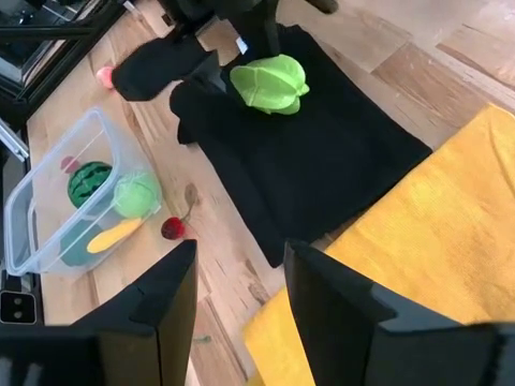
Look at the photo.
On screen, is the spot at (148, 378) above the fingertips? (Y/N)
N
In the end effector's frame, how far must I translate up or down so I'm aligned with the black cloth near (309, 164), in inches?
Down by 0.9 inches
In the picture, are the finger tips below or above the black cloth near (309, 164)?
Below
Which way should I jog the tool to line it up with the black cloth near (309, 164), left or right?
Right
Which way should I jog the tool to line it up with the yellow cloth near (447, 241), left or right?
Right
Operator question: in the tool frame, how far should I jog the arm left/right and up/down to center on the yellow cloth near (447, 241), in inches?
Right by 5.3 inches; down by 1.8 inches
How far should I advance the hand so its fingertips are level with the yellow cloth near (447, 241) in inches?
3.6 inches
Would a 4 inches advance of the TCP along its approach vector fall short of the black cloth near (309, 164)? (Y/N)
Y
